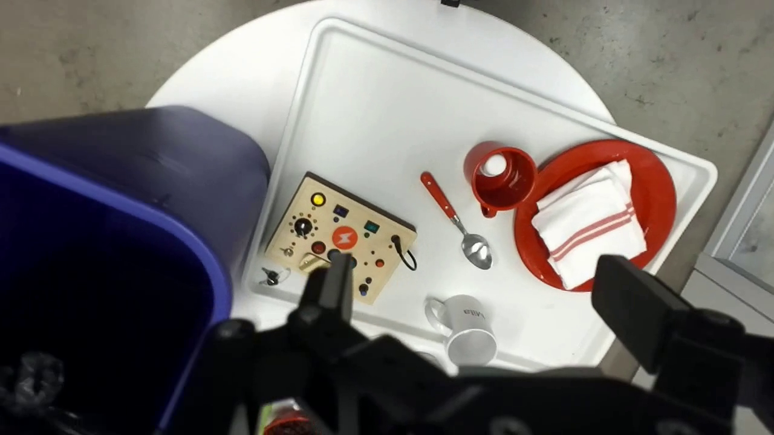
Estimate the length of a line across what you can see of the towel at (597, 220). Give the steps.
Physical span ≈ 13.8 cm
Edges: (547, 246), (632, 203)
Apparent span = √((632 − 547)² + (246 − 203)²) = 95 px
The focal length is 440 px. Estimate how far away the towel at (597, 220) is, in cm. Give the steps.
Depth = focal length × physical span ÷ apparent span = 440 × 13.8 ÷ 95 = 63.9 cm
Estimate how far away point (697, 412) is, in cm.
7.7
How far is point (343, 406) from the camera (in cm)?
10.0
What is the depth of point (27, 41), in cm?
133.8
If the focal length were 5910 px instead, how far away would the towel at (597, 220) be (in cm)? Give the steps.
Depth = focal length × physical span ÷ apparent span = 5910 × 13.8 ÷ 95 = 858.5 cm
